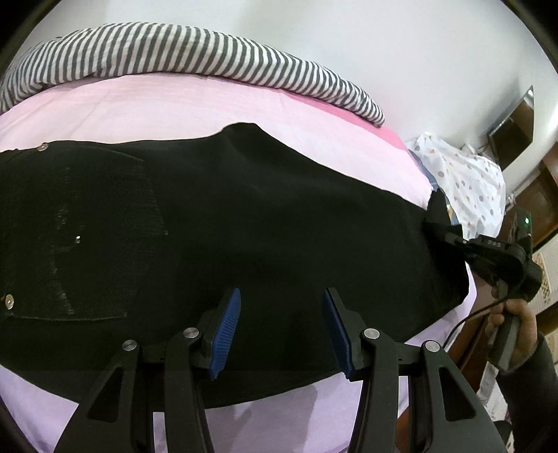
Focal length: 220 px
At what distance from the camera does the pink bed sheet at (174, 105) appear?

The camera is separated from the pink bed sheet at (174, 105) by 0.218 m.

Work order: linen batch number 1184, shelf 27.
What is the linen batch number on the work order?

1184

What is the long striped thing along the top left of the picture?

It is a long, padded roll of fabric with dark and white stripes, like a bolster.

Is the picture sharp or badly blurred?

Fairly sharp

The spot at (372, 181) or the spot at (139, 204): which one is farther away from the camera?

Between the spot at (372, 181) and the spot at (139, 204), the one lying at greater depth is the spot at (372, 181).

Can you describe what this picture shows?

A black piece of cloth is spread over a pale pink surface with a striped roll behind it, while gripper fingers show at the bottom and a hand holds a black device at the right.

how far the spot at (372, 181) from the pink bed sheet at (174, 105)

The straight-line distance between the spot at (372, 181) and the pink bed sheet at (174, 105) is 0.319 m.

